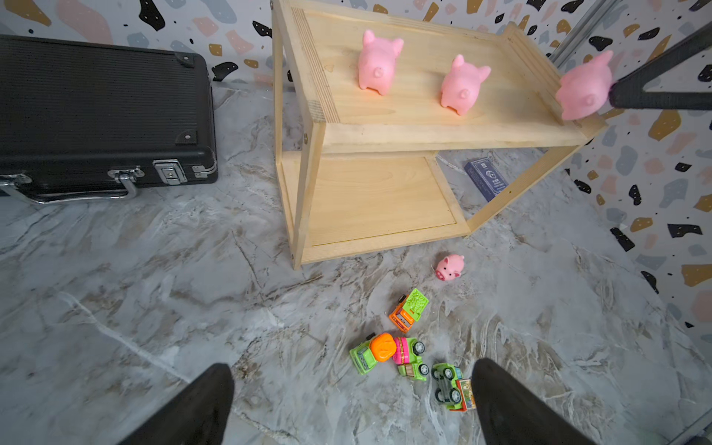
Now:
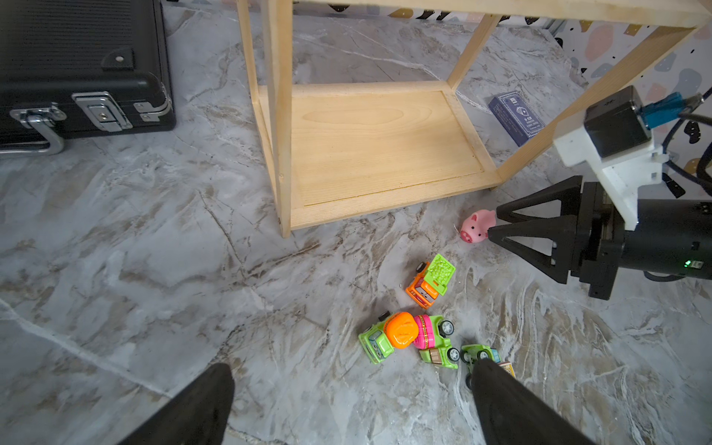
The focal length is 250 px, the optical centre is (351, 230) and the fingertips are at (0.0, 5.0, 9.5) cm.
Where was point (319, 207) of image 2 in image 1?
[324, 247]
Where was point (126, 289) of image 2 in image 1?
[174, 304]
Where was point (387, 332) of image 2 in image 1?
[372, 347]
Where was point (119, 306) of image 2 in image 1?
[168, 317]
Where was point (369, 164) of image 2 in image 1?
[364, 214]
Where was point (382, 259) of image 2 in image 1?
[371, 290]
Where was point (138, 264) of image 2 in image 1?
[184, 285]
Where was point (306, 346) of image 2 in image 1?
[308, 357]
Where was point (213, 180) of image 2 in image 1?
[242, 222]
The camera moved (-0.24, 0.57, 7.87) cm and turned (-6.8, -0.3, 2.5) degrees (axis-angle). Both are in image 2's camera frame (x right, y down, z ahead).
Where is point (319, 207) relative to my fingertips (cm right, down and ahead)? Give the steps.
Same point in image 1: (324, 247)
Lens distortion: small, but non-square pixels can throw off triangulation
Depth by eye ≈ 26.6 cm
Right of the camera = (x - centre x) * depth / focal length = (319 - 351) * 26.6 / 250 = -3.4 cm
Down from the camera = (y - centre y) * depth / focal length = (207 - 230) * 26.6 / 250 = -2.4 cm
From the fingertips = (right, down, depth) - fingertips = (-3.4, -2.4, 26.6) - (0.0, 5.0, 9.5) = (-3.4, -7.4, 17.1) cm
Between the fingers? no
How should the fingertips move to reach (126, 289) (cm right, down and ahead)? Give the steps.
Same point in image 1: (174, 304)
Lens distortion: small
Corrected for the turn = (174, 304) rotated by (6.8, 0.3, -2.5) degrees = (184, 280)
Parallax in x = 184 - 126 = 58 px
Pixels from centre = 184 - 351 = -167 px
Depth = (focal length * move right - pixels from centre * move ahead) / parallax = (250 * (-0.24) - (-167) * 7.87) / 58 = (-60 - (-1314.29)) / 58 = 1254.29 / 58 = 21.6 cm
Right of the camera ≈ -19.5 cm
Down from the camera ≈ 4.7 cm
From the fingertips = (right, down, depth) - fingertips = (-19.5, 4.7, 21.6) - (0.0, 5.0, 9.5) = (-19.5, -0.3, 12.1) cm
Between the fingers? no
